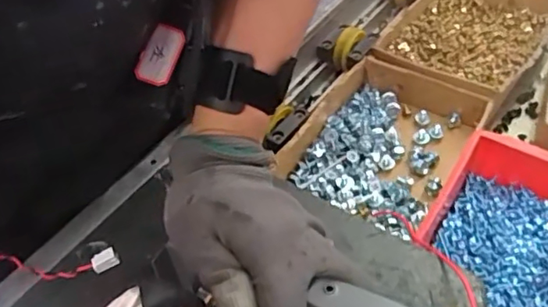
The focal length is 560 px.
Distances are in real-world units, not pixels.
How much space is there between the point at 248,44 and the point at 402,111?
310 mm

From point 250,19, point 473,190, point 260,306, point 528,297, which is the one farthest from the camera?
point 473,190

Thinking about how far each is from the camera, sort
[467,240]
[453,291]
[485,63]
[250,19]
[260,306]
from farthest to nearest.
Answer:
[485,63] → [467,240] → [453,291] → [250,19] → [260,306]

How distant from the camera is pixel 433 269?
0.38m

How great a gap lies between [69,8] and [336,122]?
356 millimetres

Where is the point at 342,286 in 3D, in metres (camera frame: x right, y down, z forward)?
(0.036, 0.071, 0.298)

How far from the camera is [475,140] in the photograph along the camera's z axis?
1.676ft

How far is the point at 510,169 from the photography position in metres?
0.52

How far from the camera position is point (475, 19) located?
2.299 feet

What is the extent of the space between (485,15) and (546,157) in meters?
0.28

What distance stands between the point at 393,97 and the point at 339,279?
1.133 feet

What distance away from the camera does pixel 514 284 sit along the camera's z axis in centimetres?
44.1

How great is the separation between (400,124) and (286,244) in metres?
0.34

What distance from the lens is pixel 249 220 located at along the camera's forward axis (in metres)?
0.29

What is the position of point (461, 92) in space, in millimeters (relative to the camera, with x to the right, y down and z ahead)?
(191, -62, 572)

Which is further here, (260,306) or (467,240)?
(467,240)

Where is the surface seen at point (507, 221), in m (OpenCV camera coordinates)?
(0.200, 0.059, 0.481)

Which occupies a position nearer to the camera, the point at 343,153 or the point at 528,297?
the point at 528,297

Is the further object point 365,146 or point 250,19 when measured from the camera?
point 365,146

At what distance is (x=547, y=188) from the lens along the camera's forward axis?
50.5 centimetres

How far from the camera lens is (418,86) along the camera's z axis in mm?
593

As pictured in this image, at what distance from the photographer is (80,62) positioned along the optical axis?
0.28 metres

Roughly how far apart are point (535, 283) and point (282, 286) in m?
0.26
